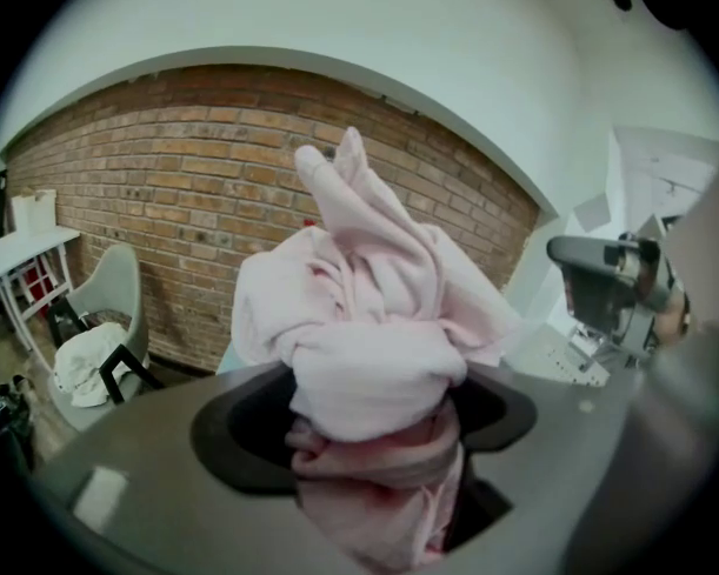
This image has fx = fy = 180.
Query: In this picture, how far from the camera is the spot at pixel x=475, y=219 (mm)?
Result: 651mm, roughly.
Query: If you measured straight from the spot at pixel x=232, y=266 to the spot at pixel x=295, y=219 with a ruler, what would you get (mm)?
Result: My estimate is 290mm.
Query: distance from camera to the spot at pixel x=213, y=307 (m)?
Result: That's 0.616m.
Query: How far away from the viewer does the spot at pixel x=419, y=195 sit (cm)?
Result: Estimated at 56.6cm.
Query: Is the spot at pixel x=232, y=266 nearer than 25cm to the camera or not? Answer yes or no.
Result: no
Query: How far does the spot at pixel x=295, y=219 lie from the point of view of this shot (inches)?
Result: 21.0in or so.
